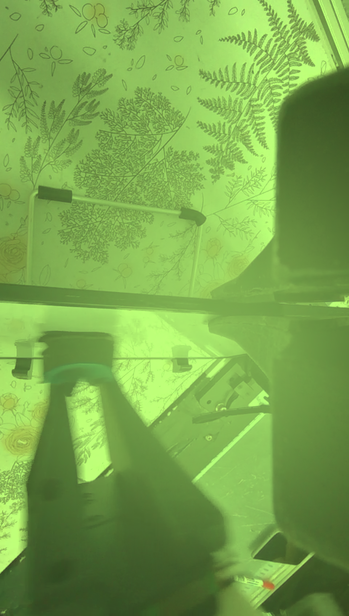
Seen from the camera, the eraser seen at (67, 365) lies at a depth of 0.15 m.
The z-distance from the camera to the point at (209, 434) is 0.42 m.
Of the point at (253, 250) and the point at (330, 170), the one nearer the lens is the point at (330, 170).
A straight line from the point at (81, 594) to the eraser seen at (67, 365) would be 0.08 m long.
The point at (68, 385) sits 0.16 m from the camera.
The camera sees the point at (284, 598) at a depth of 0.71 m.
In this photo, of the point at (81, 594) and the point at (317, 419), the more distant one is the point at (81, 594).
